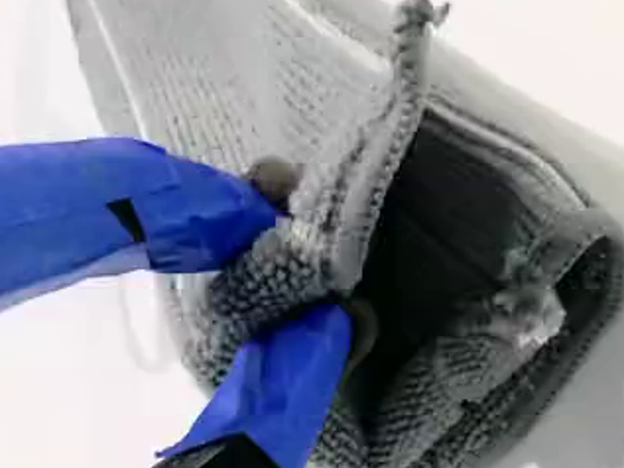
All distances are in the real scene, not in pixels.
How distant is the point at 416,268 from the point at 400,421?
0.028 metres

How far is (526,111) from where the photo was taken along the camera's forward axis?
18.5cm

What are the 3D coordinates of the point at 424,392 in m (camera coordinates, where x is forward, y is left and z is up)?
(0.153, -0.019, -0.027)

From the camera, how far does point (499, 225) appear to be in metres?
0.150

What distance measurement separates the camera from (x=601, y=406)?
0.519 feet

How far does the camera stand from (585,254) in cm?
15.1

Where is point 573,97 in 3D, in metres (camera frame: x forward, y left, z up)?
(0.173, -0.052, 0.027)

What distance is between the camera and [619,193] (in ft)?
0.527

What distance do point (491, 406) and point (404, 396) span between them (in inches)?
0.67

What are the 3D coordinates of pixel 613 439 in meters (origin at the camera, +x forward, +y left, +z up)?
(0.155, -0.054, -0.037)

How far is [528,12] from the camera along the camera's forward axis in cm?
18.7

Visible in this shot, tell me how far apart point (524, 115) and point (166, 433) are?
218 mm

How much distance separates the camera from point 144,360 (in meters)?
0.383

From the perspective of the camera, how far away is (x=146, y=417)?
0.372 meters

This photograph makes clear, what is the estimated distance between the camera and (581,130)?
17.0 centimetres
